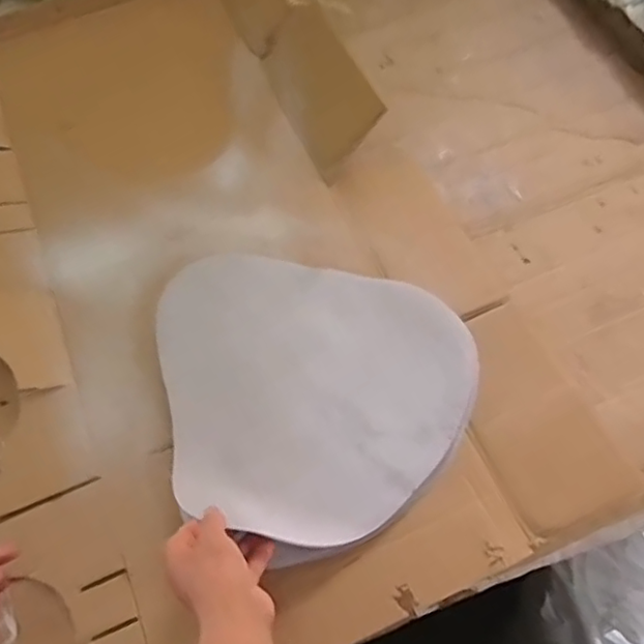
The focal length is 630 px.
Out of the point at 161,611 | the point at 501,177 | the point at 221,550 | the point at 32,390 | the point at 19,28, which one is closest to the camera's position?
the point at 221,550

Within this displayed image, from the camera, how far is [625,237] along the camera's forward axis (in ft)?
2.445

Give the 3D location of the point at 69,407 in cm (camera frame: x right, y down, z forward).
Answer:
(-27.0, 9.1, 67.3)

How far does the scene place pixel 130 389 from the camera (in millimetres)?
689

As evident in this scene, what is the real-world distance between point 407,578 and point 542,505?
0.145m

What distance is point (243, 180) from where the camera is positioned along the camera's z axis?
80.9cm

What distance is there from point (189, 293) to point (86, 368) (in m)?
0.157

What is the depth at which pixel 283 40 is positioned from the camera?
34.33 inches

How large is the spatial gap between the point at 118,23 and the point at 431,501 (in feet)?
2.614

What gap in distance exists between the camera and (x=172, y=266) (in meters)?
0.754

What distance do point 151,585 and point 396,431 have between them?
0.904 feet

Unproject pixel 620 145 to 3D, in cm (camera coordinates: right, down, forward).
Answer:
(38.4, -22.7, 81.0)

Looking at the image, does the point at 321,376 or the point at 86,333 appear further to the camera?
the point at 86,333

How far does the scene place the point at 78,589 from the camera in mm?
599

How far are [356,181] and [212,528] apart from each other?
0.464 m

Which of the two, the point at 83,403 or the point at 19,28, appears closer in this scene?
the point at 83,403

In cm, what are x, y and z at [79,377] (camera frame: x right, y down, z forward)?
(-26.7, 6.1, 69.2)

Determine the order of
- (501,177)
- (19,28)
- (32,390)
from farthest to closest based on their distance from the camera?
1. (19,28)
2. (501,177)
3. (32,390)

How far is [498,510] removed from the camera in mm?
595

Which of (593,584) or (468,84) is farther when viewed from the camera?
(468,84)

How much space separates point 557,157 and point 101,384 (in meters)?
0.631

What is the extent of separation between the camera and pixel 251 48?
0.896 meters

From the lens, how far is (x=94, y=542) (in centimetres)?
61.2
